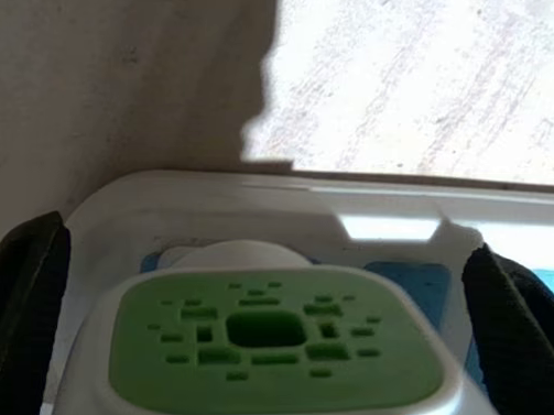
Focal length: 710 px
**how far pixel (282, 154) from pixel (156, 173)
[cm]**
2.8

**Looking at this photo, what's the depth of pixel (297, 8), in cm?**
15.4

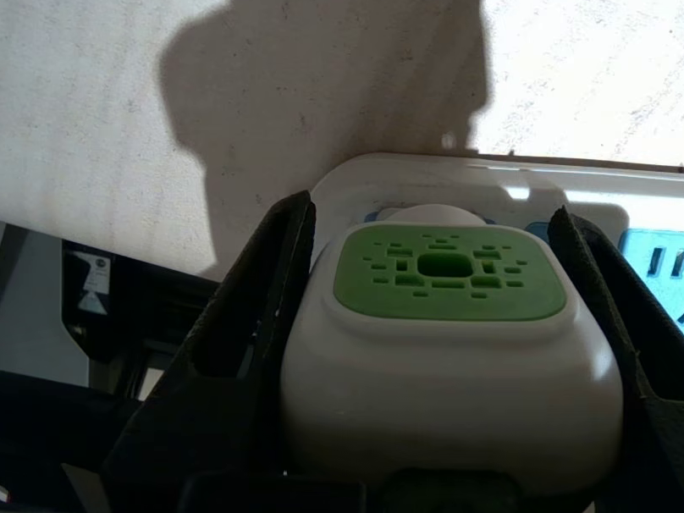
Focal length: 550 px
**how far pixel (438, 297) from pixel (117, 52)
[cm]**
13.1

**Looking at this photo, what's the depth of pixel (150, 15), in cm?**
15.8

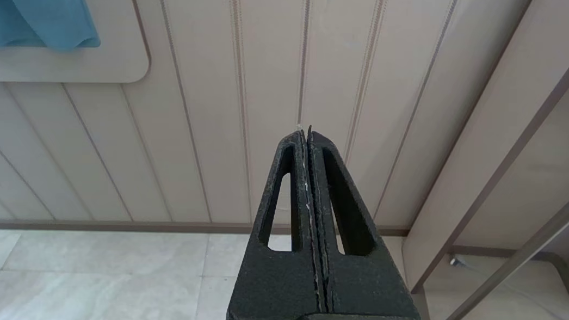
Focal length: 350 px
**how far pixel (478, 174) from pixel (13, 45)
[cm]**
83.2

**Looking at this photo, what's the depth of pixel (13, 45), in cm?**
56.6

